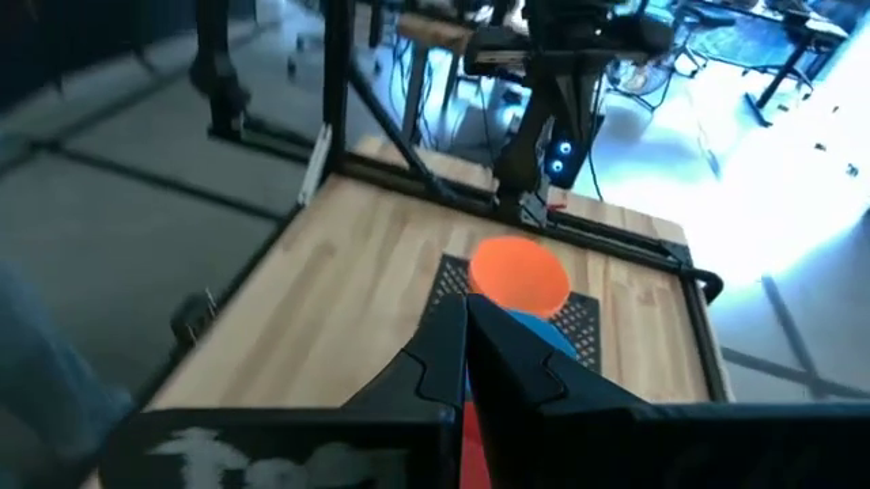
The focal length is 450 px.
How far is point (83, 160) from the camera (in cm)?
203.4
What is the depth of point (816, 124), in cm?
423.4
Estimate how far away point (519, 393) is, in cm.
6.8
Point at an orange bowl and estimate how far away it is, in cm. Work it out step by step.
Pixel: (518, 276)
Opposite edges: (474, 251), (566, 299)
Span in pixels = √((566 − 474)² + (299 − 251)²) = 104 px
Physical span ≈ 12.0 cm
Depth = focal length × physical span / span in pixels = 450 × 12.0 / 104 = 51.9 cm
